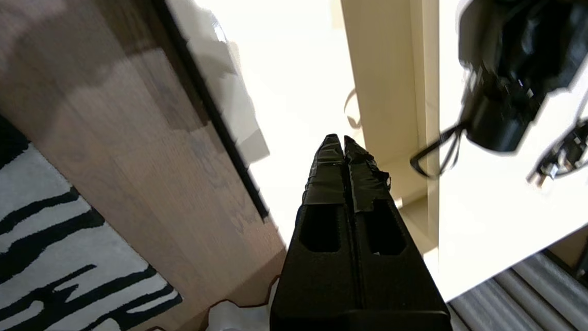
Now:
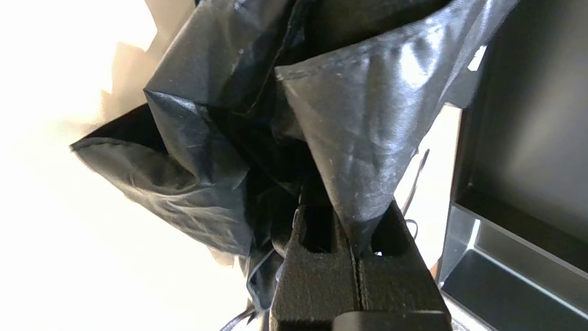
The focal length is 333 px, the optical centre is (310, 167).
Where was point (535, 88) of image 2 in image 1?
out of view
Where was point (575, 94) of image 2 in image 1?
out of view
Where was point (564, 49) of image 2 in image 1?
out of view
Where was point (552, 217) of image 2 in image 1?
out of view
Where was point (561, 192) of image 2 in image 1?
out of view
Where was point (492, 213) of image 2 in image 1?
out of view
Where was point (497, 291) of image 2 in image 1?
out of view
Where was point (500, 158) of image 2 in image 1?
out of view
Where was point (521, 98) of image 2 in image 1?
out of view
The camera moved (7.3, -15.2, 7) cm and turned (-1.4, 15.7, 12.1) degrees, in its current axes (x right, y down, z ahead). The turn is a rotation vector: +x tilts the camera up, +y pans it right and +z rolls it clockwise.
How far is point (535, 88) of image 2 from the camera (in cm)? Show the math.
Match in image 1: out of view, so can't triangulate
Estimated depth ≈ 36.6 cm
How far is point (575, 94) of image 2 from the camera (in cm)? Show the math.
Match in image 1: out of view, so can't triangulate
Estimated depth ≈ 34.2 cm
